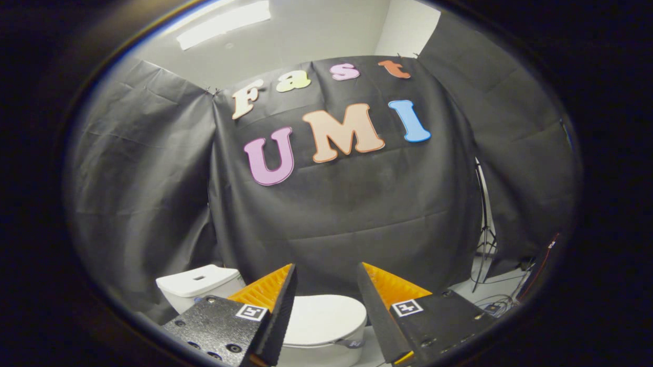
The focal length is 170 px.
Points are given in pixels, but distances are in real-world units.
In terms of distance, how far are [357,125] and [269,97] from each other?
65.5 cm

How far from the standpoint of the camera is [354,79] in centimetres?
92.0

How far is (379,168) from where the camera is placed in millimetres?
737

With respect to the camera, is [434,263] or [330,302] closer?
[330,302]

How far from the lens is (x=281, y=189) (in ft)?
2.560

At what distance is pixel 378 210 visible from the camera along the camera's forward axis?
68.2 centimetres

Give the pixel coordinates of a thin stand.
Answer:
[484,233]

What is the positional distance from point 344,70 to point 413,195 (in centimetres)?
107.7

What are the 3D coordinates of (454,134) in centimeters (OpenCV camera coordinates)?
(76.0, -34.6, 74.8)

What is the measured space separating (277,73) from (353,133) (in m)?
0.928

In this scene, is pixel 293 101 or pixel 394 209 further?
pixel 293 101

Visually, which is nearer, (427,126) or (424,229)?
(424,229)

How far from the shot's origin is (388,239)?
2.109ft

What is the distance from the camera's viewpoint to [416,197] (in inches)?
26.51

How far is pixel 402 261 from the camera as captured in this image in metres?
0.609

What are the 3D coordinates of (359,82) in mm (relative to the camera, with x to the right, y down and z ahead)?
(214, -773, 906)

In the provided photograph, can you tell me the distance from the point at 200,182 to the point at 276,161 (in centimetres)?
45.0

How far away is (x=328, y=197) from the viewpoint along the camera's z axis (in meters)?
0.735
